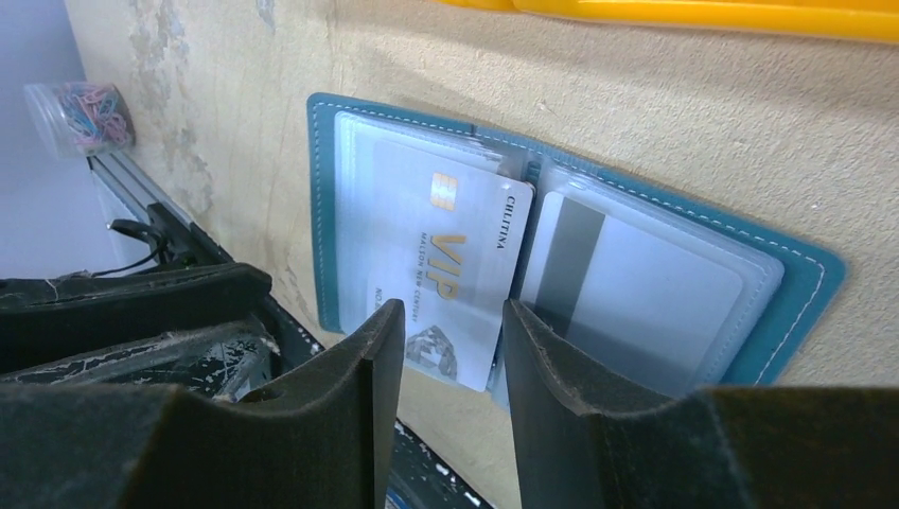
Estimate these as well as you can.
1. Am I to the right of the orange three-compartment bin at 871,23, meaning I should slide left? (Y/N)
N
2. Looking down the gripper's axis, how far ahead of the tips is the card at 451,211? (in centimetres)
about 2.2 centimetres
3. Are the gripper and the card at 451,211 aligned to within 1 centimetre? (Y/N)
N
